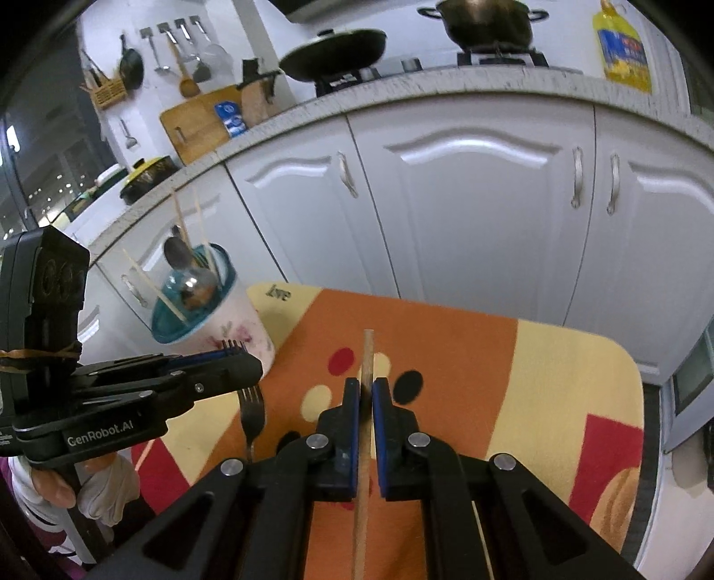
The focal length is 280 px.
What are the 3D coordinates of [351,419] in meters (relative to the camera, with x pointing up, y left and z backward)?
(-0.035, 0.003, -0.090)

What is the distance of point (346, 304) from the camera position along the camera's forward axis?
0.35 meters

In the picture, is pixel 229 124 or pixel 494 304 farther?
pixel 229 124

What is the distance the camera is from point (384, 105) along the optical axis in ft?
1.23

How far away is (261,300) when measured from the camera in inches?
16.76

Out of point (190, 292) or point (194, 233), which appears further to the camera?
point (194, 233)

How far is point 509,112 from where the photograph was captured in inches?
11.25

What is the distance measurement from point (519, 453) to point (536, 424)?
0.03m

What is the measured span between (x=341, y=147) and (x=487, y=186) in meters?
0.30

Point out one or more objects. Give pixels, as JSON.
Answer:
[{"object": "chopstick", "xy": [365, 401]}]

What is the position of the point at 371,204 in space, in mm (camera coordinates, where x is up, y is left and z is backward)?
(247, -27, -566)

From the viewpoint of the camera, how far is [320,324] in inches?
13.50

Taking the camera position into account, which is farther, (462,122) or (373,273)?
(373,273)

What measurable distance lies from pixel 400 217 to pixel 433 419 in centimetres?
45.5

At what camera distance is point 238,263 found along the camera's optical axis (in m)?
0.80

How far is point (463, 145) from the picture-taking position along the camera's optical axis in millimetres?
374

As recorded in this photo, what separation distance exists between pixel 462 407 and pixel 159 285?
0.74m

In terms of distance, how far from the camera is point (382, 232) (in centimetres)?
61.5
